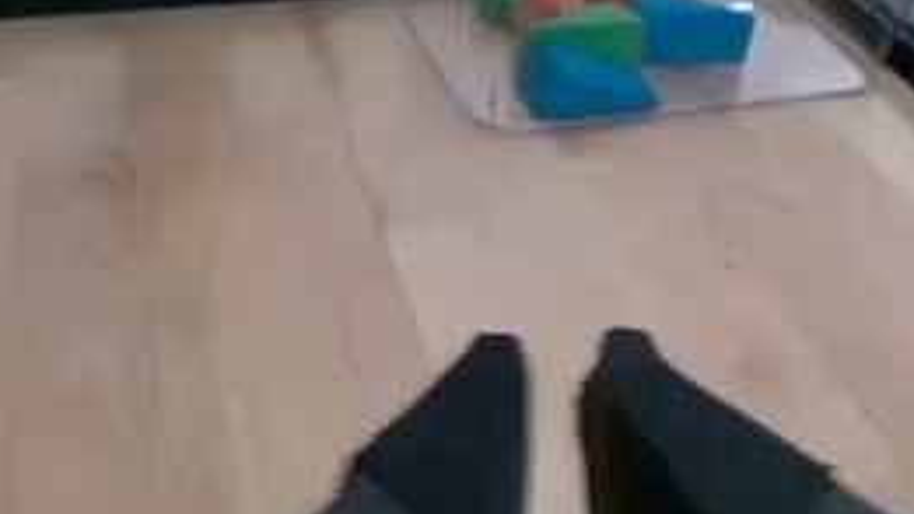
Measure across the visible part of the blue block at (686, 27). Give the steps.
Actual size ≈ 5.7 cm
Edge pixels: (646, 27), (754, 27)
Size in pixels = 754 - 646 = 108 px
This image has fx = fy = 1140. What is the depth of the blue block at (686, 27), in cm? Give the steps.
Distance = focal length * actual size / size in pixels = 1140 * 5.7 / 108 = 60.2 cm
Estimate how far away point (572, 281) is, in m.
0.443
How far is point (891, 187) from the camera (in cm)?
51.4
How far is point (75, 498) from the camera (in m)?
0.342
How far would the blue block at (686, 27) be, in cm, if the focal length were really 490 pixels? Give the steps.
Distance = focal length * actual size / size in pixels = 490 * 5.7 / 108 = 25.9 cm
